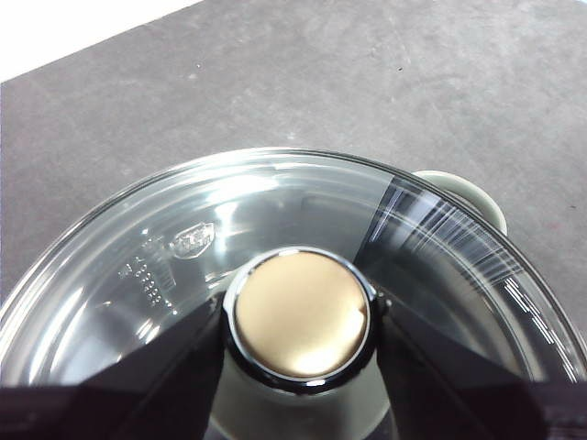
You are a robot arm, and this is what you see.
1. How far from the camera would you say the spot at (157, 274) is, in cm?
21.0 cm
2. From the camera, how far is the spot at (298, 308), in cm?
11.5 cm
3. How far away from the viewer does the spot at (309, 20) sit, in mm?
577 mm
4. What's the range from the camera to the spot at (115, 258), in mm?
201 mm
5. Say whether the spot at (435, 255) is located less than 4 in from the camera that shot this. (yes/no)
no
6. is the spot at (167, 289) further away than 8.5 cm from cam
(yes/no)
yes
